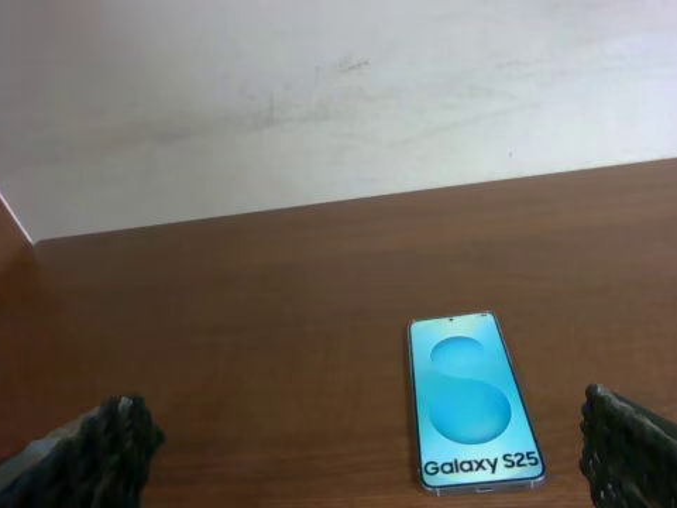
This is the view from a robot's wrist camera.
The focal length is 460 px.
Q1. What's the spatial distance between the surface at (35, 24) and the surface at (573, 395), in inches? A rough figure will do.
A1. That's roughly 27in.

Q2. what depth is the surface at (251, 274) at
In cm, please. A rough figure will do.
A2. Somewhere near 51cm.

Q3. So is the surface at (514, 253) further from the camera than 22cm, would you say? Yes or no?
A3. yes

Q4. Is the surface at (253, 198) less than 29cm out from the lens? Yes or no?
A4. no

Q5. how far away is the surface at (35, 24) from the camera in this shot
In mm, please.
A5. Approximately 566mm.

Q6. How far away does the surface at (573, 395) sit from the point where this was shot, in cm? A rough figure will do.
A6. The depth is 29cm.

